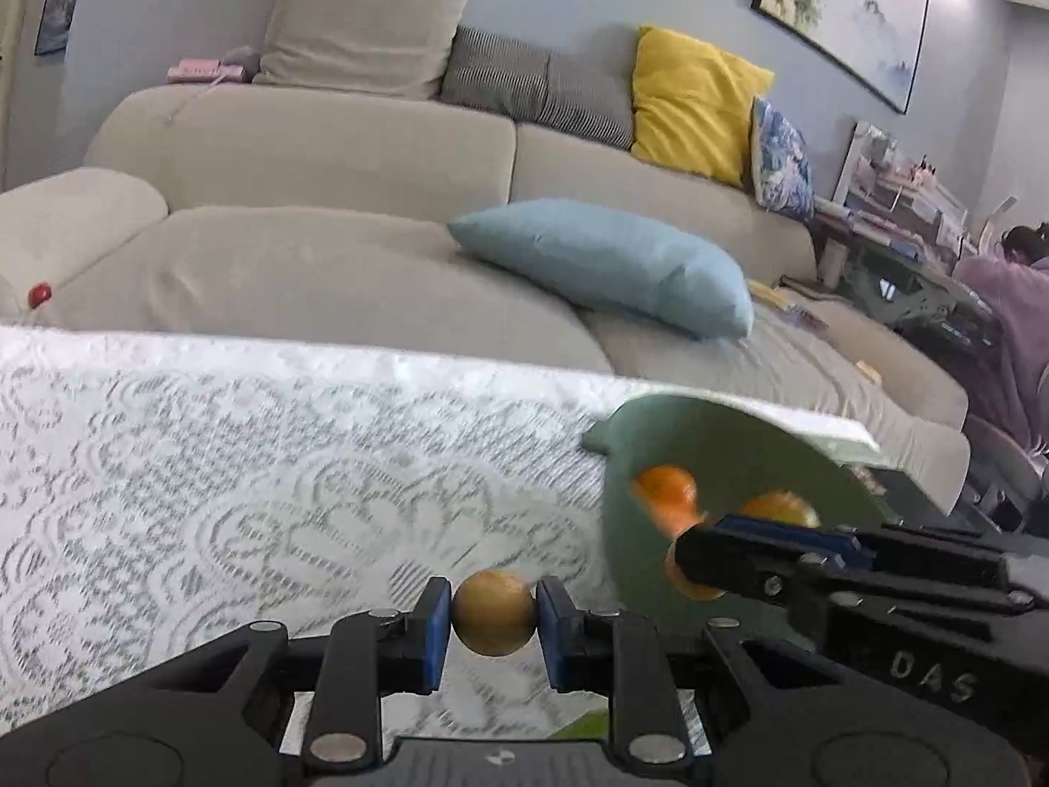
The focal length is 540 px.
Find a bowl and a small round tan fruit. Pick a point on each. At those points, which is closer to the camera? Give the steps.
Bowl: at (730, 441), depth ≈ 35.2 cm
Small round tan fruit: at (495, 614), depth ≈ 14.0 cm
Depths: 14.0 < 35.2
Closer: small round tan fruit
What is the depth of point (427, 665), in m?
0.102
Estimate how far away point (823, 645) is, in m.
0.106
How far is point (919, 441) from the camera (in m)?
0.855
